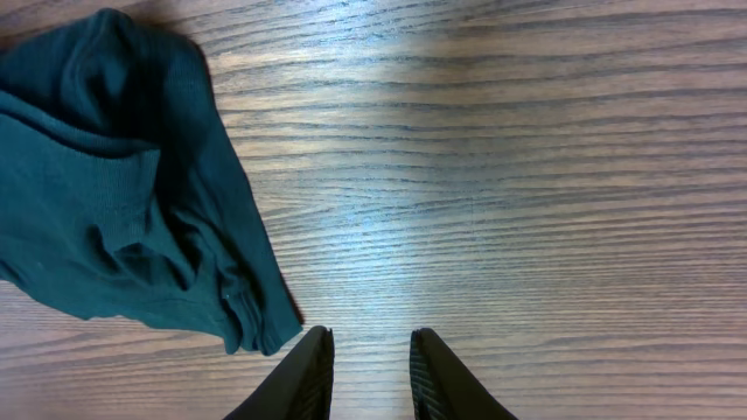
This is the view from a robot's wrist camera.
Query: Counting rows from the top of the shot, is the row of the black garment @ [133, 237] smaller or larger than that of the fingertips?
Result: Smaller.
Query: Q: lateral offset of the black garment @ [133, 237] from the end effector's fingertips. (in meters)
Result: Left by 0.103 meters.
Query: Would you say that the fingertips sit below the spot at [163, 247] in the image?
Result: Yes.
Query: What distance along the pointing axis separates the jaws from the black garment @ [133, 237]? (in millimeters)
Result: 70 millimeters.
